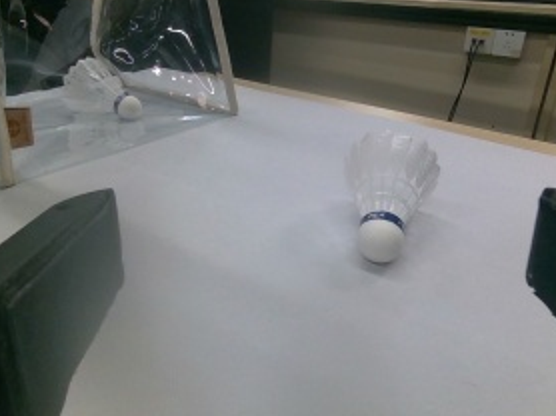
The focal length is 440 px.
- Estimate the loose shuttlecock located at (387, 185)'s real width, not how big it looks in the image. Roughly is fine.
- The true width of the loose shuttlecock located at (387, 185) is 5 centimeters.
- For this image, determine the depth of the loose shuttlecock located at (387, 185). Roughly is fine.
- The range from the camera to the loose shuttlecock located at (387, 185) is 26 centimeters.
